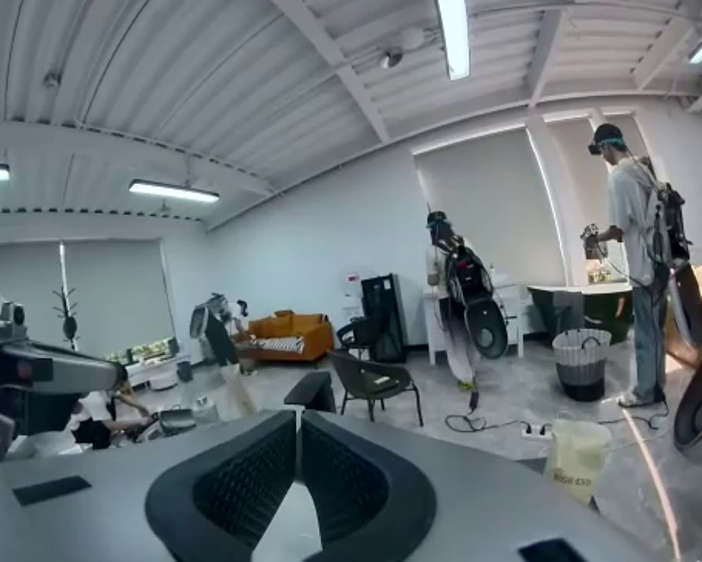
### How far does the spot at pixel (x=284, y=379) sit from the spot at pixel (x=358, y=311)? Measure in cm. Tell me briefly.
Straight line: 124 cm.

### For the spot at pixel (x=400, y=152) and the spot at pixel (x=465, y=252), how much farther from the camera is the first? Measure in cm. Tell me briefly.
113 cm.

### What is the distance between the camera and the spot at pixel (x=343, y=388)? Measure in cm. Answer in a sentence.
Its depth is about 224 cm.

